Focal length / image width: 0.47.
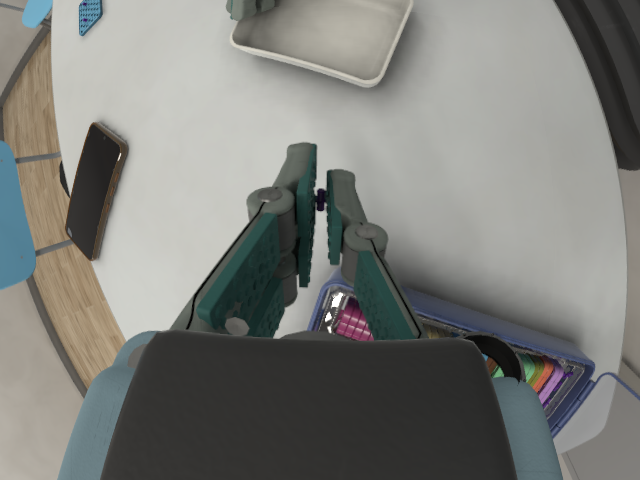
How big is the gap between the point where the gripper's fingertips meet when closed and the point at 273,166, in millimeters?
130

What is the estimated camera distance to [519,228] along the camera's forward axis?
0.214m

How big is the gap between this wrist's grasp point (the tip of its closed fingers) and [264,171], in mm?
134

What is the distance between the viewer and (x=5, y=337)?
1.194m

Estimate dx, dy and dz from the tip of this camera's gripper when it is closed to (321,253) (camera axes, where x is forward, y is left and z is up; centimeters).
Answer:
(12.3, -0.1, -2.8)

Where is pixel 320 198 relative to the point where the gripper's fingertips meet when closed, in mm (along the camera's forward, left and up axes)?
(13, 0, 4)

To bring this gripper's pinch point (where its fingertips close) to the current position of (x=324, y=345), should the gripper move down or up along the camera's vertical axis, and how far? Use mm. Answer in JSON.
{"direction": "down", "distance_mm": 25}

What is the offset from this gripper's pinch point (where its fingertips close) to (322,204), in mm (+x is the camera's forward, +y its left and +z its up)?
(16, -1, 1)

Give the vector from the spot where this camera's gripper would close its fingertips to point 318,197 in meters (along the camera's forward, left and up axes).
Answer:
(0.014, 0.001, 0.004)

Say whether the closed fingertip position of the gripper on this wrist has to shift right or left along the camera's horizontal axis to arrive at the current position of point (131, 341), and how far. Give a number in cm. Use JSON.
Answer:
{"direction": "left", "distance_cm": 3.6}

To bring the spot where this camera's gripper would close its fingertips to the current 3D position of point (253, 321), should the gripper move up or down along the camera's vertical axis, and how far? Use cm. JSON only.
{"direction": "down", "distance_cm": 4.1}

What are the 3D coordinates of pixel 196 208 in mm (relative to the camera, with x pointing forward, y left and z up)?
(270, 119, 30)

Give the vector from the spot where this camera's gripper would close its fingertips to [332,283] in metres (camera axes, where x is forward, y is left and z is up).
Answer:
(0.079, -0.009, -0.047)

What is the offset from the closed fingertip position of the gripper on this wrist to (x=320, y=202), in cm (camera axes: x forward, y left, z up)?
(1.4, 0.0, 0.2)

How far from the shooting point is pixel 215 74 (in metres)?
0.238

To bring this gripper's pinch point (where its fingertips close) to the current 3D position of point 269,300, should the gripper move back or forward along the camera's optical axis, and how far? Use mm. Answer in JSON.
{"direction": "back", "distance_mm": 40}

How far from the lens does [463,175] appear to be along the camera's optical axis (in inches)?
8.52

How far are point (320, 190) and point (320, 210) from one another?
0.011 meters
